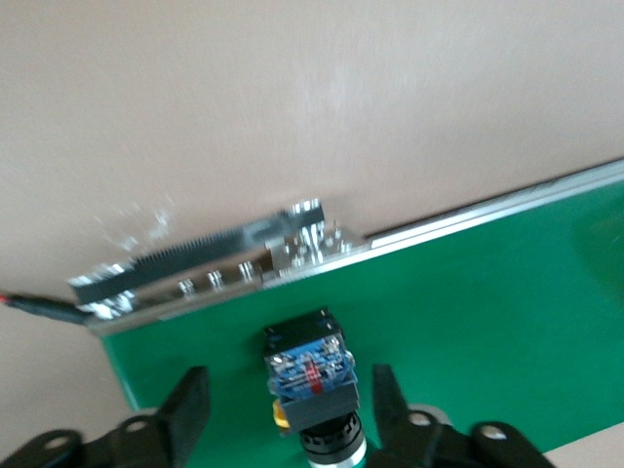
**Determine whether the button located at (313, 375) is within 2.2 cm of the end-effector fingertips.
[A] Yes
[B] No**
A

